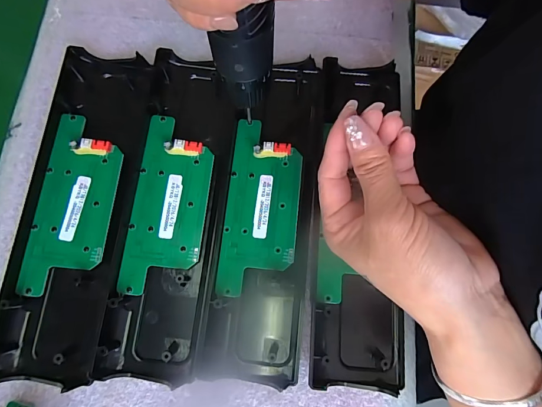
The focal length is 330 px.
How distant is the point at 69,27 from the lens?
0.942ft

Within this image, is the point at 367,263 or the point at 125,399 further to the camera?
the point at 125,399

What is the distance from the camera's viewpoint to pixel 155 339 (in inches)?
9.15

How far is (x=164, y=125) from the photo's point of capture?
0.262 m

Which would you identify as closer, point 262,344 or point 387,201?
point 387,201

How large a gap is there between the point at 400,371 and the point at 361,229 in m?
0.118

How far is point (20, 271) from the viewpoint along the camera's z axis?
229 millimetres

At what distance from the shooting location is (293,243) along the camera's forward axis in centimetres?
24.2

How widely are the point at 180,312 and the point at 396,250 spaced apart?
160 mm

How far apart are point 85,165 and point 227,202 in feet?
0.368

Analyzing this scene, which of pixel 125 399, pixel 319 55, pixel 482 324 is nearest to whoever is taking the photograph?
pixel 482 324

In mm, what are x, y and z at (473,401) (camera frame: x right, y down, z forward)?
(107, 104, 173)

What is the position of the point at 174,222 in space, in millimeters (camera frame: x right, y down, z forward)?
(-72, 14, 245)

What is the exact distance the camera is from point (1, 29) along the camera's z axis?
0.467m

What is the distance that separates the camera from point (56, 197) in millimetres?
244

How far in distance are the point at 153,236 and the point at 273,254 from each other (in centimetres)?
9.0

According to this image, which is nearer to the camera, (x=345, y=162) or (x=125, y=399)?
(x=345, y=162)

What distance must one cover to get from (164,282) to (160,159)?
0.093 m

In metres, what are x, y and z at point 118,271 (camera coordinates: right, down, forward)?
(-0.109, 0.049, 0.234)

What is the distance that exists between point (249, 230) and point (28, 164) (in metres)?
0.184

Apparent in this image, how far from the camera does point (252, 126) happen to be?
0.863 ft

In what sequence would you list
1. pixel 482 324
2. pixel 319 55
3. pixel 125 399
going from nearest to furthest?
1. pixel 482 324
2. pixel 125 399
3. pixel 319 55

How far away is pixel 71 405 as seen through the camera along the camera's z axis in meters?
0.223
